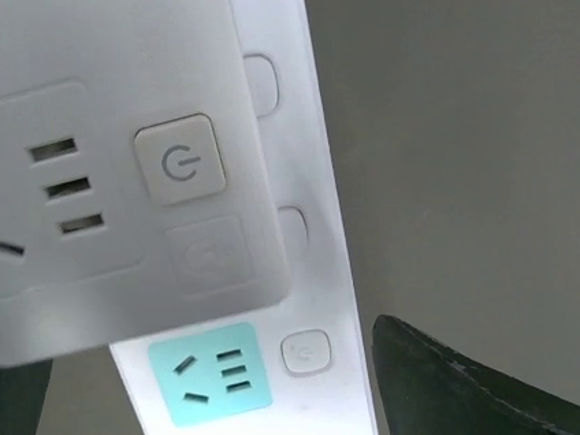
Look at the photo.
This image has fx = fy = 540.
Query: For a time-of-flight sensor at the lens, would the plug or the teal socket return its echo earlier? Answer the plug or the teal socket.
Result: the plug
Query: Advising a photographer using on-camera flash on two matching objects: which risks being underexposed, the teal socket or the button at 181,163?
Result: the teal socket
Query: Reading the image from left to right, which do you come to first, the button at 181,163 or the plug?
Result: the plug
Query: If the plug is towed to the right on screen, is it being pulled toward the teal socket?
Result: yes
